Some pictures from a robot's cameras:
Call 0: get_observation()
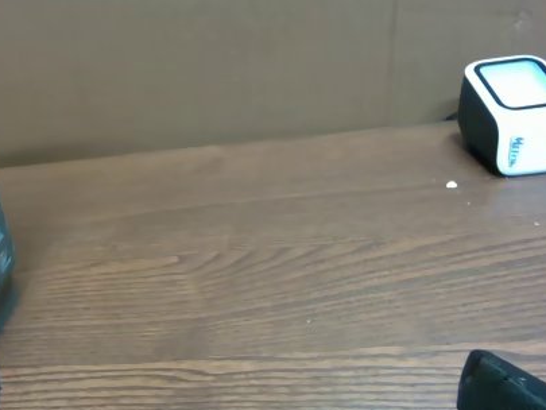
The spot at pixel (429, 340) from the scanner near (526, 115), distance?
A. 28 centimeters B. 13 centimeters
A.
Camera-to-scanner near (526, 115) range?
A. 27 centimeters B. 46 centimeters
B.
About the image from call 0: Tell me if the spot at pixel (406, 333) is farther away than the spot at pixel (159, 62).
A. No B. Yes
A.
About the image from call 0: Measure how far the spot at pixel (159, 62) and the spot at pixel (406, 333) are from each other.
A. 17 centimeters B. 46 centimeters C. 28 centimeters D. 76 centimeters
B.
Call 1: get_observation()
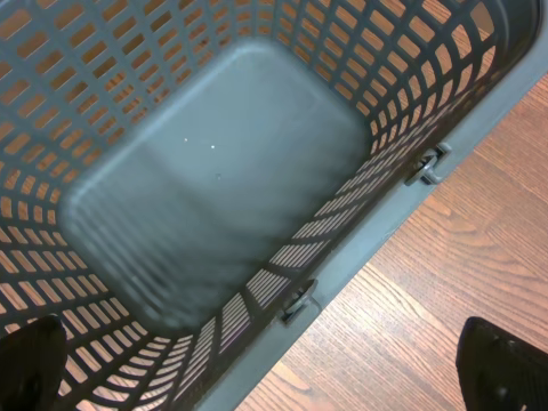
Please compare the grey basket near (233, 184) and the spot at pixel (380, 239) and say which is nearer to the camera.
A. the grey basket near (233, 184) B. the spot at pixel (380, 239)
B.
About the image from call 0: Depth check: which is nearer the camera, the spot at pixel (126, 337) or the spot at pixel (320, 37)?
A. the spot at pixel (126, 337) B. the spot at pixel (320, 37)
A.
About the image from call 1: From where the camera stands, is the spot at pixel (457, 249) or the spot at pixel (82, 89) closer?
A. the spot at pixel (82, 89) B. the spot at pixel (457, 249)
A.
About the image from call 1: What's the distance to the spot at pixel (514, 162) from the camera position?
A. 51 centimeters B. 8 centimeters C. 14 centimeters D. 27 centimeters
A.
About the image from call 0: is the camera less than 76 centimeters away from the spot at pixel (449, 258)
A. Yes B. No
A.
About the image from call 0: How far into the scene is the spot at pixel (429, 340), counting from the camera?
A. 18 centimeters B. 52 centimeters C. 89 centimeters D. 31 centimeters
D.
